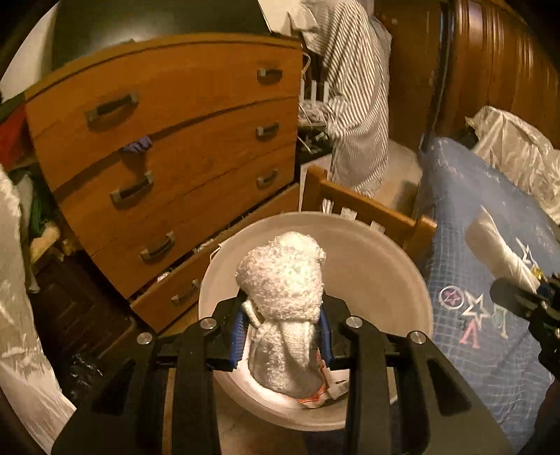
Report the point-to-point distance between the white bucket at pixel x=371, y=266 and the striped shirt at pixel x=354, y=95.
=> 43.7 inches
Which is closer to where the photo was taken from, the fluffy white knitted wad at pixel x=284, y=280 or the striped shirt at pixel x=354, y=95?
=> The fluffy white knitted wad
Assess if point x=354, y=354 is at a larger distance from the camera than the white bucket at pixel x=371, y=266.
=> No
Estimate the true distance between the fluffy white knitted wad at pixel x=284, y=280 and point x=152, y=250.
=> 20.2 inches
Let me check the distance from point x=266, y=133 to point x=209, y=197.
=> 10.4 inches
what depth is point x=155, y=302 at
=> 20.9 inches
